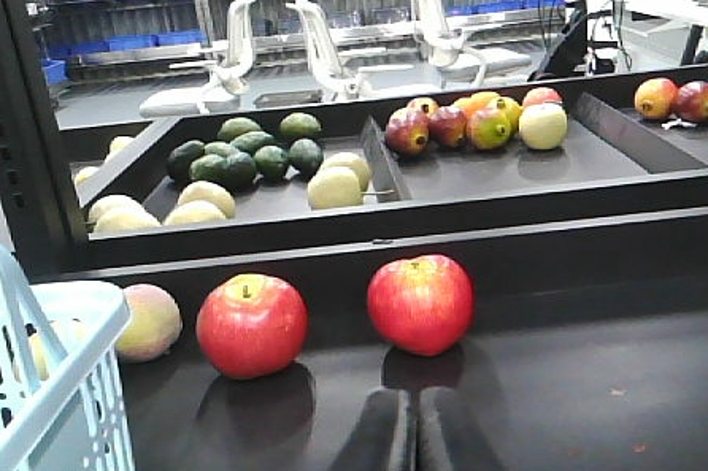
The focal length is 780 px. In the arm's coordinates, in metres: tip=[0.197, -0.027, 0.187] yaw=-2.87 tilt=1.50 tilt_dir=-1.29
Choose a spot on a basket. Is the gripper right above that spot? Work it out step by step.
Basket: pixel (19, 459)
Spot straight below the gripper: below the picture
Offset right in the picture ≈ -0.198 m
Offset up in the picture ≈ 0.212 m
Picture right, in the arm's axes = (cos(yaw), sin(yaw)) = (cos(-2.87), sin(-2.87)) = (-0.963, -0.268)
Picture up, in the arm's axes = (-sin(yaw), cos(yaw)) = (0.268, -0.963)
Move = offset right · picture right + offset up · picture up = -0.198 · (-0.963, -0.268) + 0.212 · (0.268, -0.963) = (0.247, -0.151) m
Target = tip + move = (0.197, -0.027) + (0.247, -0.151) = (0.444, -0.178) m
Length of the move = √(0.247² + (-0.151)²) = 0.289 m
Lined up (within 0.02 m)? 0.289 ≥ 0.02, so no
